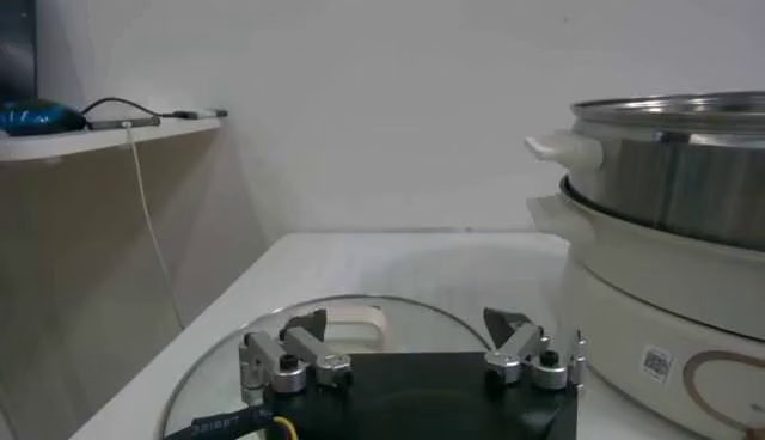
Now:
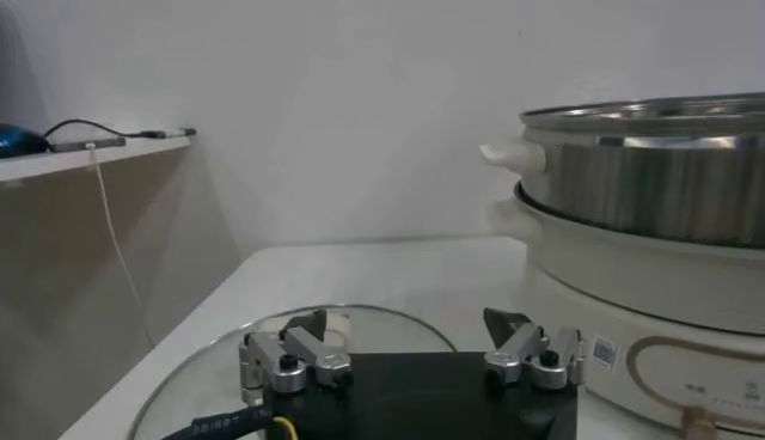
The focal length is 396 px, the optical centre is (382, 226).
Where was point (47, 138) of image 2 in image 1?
[84, 115]
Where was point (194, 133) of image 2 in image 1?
[225, 115]
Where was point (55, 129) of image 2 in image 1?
[92, 107]
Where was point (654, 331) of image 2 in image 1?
[716, 345]
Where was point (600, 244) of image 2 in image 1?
[659, 248]
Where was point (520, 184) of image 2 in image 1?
[567, 179]
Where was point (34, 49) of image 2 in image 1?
[73, 27]
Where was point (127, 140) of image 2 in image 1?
[161, 120]
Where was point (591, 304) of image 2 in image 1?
[642, 310]
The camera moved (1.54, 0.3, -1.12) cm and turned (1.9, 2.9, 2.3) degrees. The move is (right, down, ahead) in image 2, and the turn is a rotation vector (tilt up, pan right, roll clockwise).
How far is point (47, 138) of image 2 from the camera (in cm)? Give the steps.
Match in image 1: (84, 115)
Lens distortion: small
Corrected for the turn = (84, 115) rotated by (-1.9, -2.9, -2.3) degrees = (50, 138)
Parallax in x = 50 - 47 = 3 px, too small to triangulate
Depth ≈ 51.7 cm
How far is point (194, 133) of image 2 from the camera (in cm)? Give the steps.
Match in image 1: (225, 115)
Lens distortion: small
Corrected for the turn = (225, 115) rotated by (-1.9, -2.9, -2.3) degrees = (199, 134)
Parallax in x = 199 - 194 = 5 px, too small to triangulate
Depth ≈ 69.7 cm
